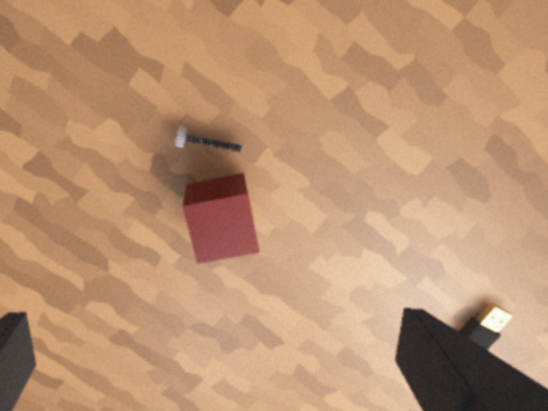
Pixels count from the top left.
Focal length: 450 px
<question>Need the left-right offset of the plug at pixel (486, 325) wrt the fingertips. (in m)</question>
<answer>Probably 0.147 meters to the right.</answer>
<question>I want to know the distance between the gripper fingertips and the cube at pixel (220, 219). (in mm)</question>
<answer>It measures 94 millimeters.</answer>
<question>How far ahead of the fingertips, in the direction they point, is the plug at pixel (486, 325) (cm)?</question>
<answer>Approx. 11.6 centimeters.</answer>
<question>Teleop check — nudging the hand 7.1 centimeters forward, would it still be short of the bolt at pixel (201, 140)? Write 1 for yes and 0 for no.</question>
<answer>1</answer>
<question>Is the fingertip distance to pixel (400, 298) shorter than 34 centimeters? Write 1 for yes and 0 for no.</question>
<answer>1</answer>
